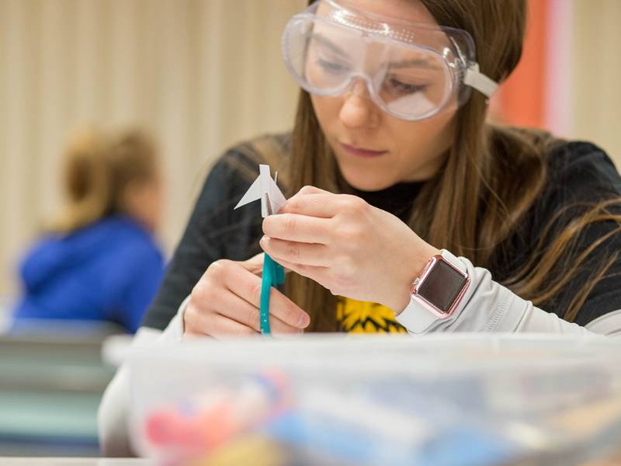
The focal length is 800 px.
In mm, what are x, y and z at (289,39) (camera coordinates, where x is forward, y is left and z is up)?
(1165, 30, 282)

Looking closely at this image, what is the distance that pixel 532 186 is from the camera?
3.99 ft

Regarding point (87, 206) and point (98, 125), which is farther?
point (98, 125)

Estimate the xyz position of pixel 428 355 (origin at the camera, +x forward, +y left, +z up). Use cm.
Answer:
(54, -8, -8)

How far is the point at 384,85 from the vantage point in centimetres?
106

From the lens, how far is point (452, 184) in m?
1.17

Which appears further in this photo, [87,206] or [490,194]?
[87,206]

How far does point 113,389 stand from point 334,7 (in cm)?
64

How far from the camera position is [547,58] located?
4.64m

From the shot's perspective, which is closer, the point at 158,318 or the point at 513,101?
the point at 158,318

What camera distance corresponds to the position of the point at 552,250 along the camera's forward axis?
3.73ft

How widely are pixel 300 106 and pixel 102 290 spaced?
6.35ft

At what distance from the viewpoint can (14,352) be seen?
2.34 m

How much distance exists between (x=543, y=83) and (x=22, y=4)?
3.17 m

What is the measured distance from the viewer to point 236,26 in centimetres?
486

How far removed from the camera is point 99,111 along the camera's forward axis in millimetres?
4922

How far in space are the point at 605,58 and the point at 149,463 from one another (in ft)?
14.5

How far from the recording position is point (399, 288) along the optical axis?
0.86 meters

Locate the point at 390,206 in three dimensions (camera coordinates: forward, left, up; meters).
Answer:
(1.21, -0.12, 0.04)

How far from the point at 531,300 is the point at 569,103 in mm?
3830

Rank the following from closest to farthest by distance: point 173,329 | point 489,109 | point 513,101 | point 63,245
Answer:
point 173,329 < point 489,109 < point 63,245 < point 513,101

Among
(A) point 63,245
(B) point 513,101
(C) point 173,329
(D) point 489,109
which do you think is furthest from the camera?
(B) point 513,101

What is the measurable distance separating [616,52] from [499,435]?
454cm
